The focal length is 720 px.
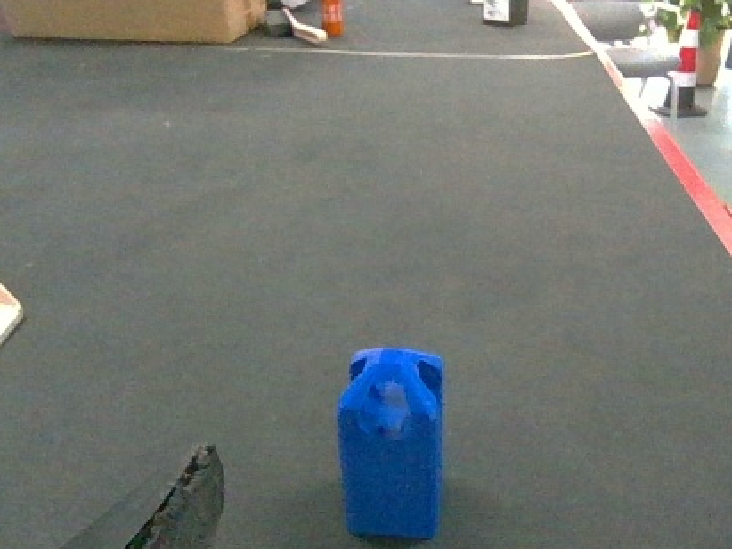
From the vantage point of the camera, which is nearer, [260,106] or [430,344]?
[430,344]

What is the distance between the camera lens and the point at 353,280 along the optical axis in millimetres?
600

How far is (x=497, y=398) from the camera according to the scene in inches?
17.54

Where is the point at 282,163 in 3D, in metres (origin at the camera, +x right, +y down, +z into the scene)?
(-0.097, -0.131, 0.869)

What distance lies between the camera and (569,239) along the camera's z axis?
0.665 meters

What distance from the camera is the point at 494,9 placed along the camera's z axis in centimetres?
167.0

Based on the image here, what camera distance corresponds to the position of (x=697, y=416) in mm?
420

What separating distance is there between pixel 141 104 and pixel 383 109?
1.173 ft

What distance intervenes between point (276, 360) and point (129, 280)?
185 mm

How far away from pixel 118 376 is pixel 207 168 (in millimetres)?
414

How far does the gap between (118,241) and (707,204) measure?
59.0cm

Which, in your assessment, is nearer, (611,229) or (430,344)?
(430,344)

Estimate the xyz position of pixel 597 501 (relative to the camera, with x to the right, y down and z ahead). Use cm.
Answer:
(12.1, 12.0, 36.0)

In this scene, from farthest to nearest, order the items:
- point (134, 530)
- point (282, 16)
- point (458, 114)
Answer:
1. point (282, 16)
2. point (458, 114)
3. point (134, 530)

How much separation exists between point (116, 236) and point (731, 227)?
1.936 ft

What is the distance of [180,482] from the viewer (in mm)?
90

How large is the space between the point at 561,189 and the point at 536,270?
7.98 inches

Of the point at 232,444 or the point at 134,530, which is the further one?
the point at 232,444

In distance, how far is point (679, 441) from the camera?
0.400 meters

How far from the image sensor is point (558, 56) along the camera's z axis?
1.364 meters

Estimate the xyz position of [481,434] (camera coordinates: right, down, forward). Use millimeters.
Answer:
(68, 94, 415)

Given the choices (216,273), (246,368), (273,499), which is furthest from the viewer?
(216,273)

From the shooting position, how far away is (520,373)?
0.470 metres
